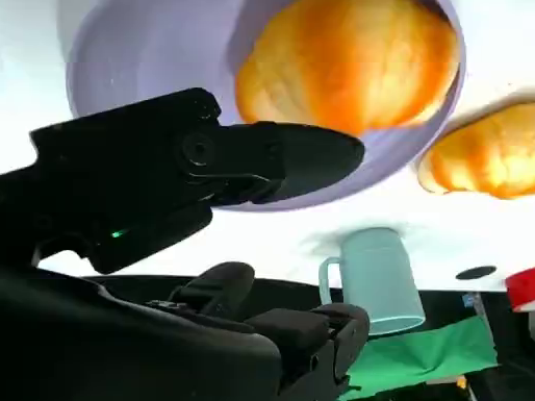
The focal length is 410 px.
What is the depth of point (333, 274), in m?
0.52
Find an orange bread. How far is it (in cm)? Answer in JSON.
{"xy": [350, 64], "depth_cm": 16.9}
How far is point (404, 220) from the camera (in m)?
0.41
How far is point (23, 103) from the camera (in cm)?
21.8
